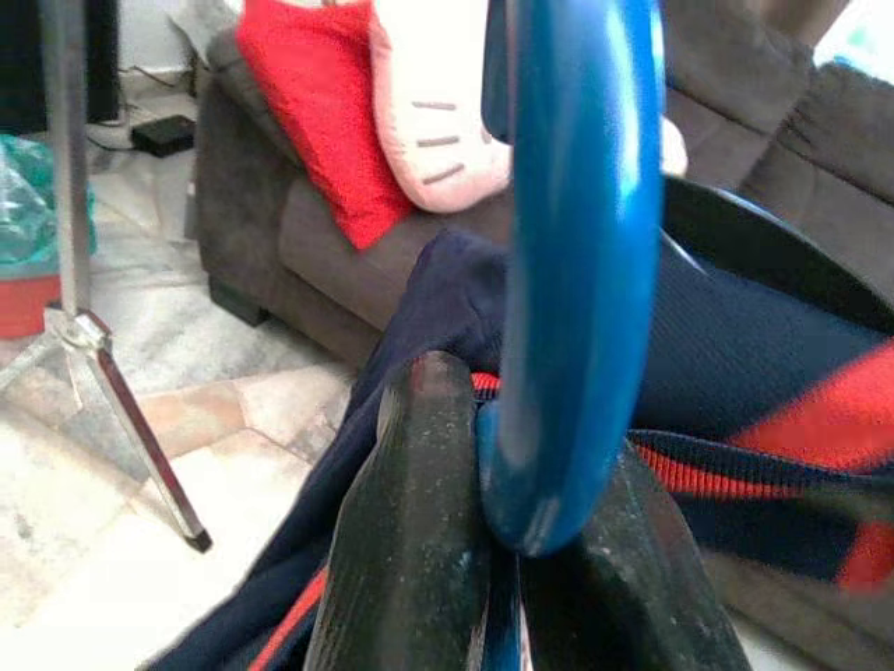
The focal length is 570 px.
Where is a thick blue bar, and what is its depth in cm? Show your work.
Position in the image: (573, 266)
Opposite edges: (510, 272), (655, 283)
Apparent size = √((655 - 510)² + (283 - 272)²) = 145 px
Actual size ≈ 1.2 cm
Distance from the camera = focal length · actual size / apparent size = 570 · 1.2 / 145 = 4.7 cm
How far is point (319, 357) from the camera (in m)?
1.112
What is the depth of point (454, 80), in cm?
79.9
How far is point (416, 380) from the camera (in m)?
0.081
